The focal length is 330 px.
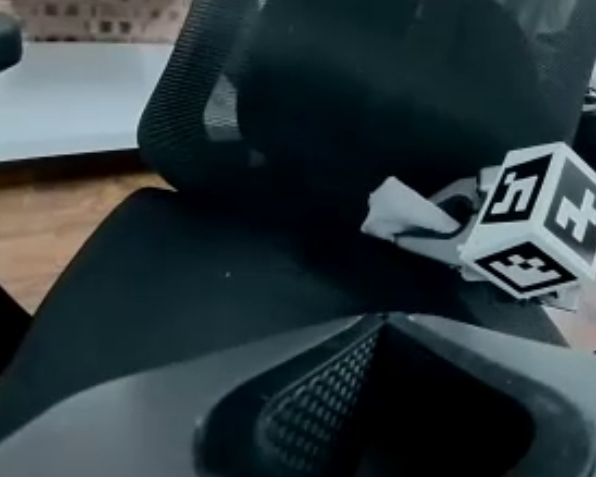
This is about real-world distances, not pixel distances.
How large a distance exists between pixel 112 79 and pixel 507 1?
1.075 meters

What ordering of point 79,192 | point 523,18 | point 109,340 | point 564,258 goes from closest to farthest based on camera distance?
1. point 564,258
2. point 109,340
3. point 523,18
4. point 79,192

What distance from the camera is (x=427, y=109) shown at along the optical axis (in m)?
0.286

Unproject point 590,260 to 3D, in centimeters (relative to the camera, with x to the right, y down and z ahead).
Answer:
(17.2, 2.3, 15.2)

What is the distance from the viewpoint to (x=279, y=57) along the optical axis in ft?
0.866

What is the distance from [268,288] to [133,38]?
129.7 cm

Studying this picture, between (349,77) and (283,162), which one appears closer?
(349,77)

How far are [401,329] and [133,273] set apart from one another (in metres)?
0.220

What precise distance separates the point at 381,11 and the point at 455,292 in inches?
12.11

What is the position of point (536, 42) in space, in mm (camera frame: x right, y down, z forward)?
(253, -205, 249)

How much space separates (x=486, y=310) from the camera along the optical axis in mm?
331

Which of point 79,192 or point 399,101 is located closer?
point 399,101

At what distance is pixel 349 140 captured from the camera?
1.000 feet

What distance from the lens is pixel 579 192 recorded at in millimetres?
151

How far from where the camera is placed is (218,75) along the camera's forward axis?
0.885 ft

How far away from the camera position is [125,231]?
0.280 m

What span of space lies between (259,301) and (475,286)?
0.248m

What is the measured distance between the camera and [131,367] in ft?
0.671

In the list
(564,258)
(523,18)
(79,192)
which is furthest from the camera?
(79,192)

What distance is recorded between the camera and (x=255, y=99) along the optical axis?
28.3 centimetres

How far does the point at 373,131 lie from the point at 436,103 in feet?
0.233

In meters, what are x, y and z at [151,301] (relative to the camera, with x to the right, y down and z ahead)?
(-0.107, 0.048, 0.244)
